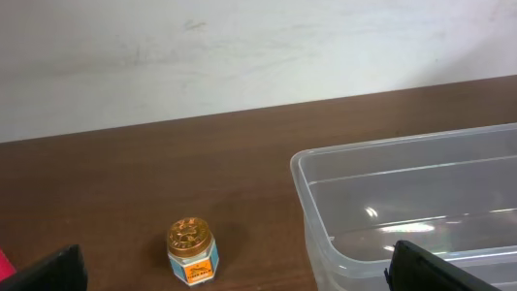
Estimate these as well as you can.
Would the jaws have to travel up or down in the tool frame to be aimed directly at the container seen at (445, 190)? down
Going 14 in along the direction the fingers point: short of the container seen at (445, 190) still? no
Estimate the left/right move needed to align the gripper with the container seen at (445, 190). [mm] 218 mm to the right
